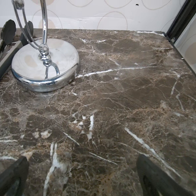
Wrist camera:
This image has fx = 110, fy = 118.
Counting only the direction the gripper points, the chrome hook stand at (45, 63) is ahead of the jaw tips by 6.7 inches.
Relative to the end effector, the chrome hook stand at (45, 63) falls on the left.
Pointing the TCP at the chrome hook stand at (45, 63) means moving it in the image up.
